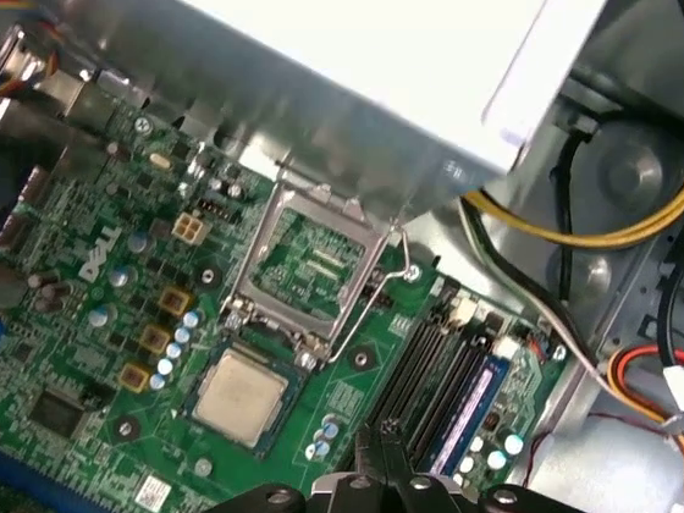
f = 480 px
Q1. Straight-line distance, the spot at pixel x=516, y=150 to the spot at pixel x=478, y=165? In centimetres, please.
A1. about 0.6 cm

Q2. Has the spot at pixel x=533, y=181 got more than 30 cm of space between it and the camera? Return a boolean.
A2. false

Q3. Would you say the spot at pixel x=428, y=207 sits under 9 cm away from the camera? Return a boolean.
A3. false

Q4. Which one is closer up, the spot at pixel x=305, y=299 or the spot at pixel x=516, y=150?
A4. the spot at pixel x=516, y=150

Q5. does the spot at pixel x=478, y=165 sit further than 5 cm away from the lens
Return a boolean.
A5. true

